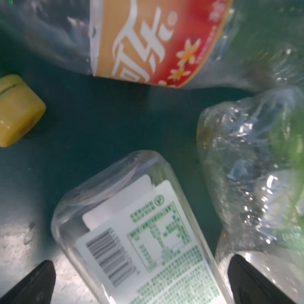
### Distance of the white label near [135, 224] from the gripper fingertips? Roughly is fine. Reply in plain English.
The white label near [135, 224] is 0.02 metres away.

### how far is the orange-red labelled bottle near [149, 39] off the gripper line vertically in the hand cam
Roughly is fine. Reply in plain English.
You need 0.10 metres up.

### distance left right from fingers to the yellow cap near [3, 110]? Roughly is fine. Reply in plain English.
That's 0.06 metres left.

